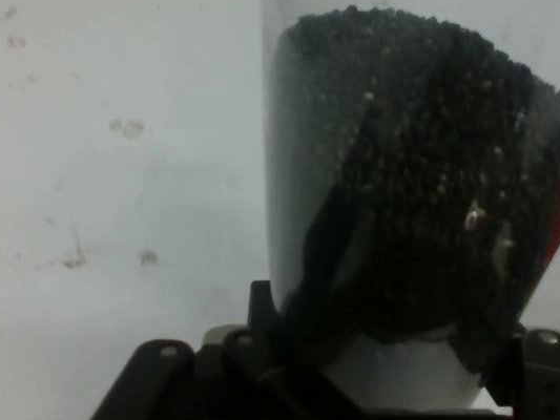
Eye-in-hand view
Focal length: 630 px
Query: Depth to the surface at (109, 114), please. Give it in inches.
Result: 14.5 inches
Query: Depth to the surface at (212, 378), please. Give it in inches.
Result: 5.1 inches
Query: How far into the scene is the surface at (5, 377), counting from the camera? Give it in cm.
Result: 26.3 centimetres
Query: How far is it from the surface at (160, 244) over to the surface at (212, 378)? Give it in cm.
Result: 18.3 centimetres
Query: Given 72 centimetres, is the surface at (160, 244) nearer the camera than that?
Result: yes
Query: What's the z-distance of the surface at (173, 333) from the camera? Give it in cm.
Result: 27.6 centimetres
